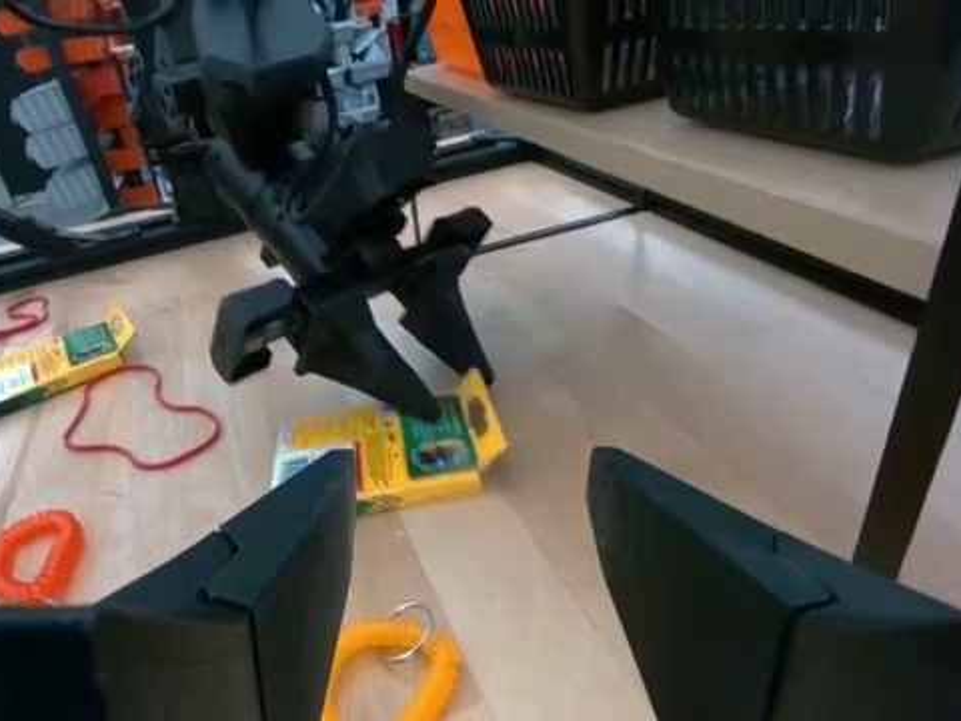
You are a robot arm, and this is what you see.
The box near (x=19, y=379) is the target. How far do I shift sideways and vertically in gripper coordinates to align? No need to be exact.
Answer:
left by 28 cm, then down by 11 cm
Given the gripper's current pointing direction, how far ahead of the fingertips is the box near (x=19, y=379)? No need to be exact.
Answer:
31 cm
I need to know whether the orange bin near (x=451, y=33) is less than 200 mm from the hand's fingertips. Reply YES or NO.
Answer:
NO
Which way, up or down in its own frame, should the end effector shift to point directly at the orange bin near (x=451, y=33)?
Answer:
up
